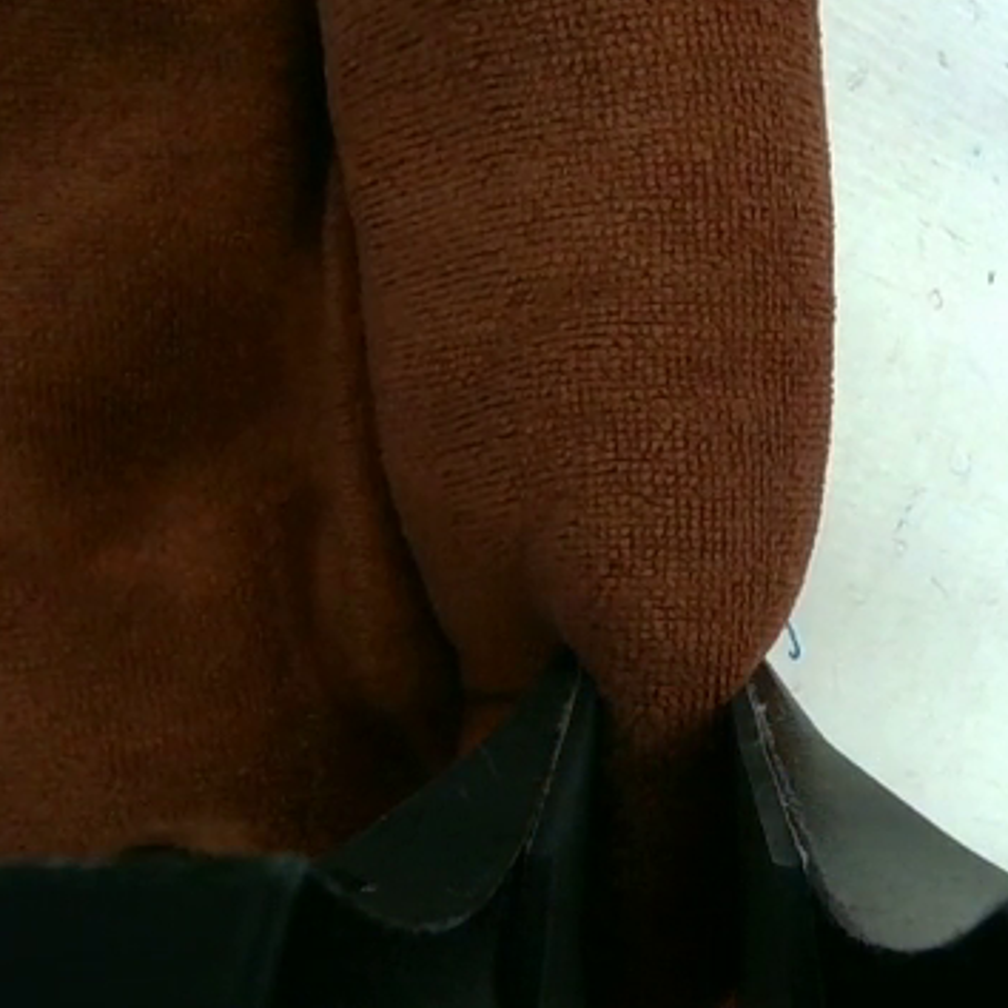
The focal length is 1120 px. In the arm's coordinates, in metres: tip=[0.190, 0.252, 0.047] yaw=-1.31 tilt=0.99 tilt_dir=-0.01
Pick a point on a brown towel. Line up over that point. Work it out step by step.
Brown towel: pixel (289, 311)
Where the gripper would land: (591, 667)
Error right in the image ≈ -0.048 m
Error up in the image ≈ 0.050 m
Image right, in the arm's axes = (cos(yaw), sin(yaw)) = (cos(-1.31), sin(-1.31)) = (0.258, -0.966)
Image up, in the arm's axes = (-sin(yaw), cos(yaw)) = (0.966, 0.258)
Move = error right · image right + error up · image up = -0.048 · (0.258, -0.966) + 0.050 · (0.966, 0.258) = (0.036, 0.059) m
Target = tip + move = (0.190, 0.252) + (0.036, 0.059) = (0.226, 0.311) m
Length of the move = √(0.036² + 0.059²) = 0.069 m
Lined up already (within 0.02 m)? 0.069 ≥ 0.02, so no
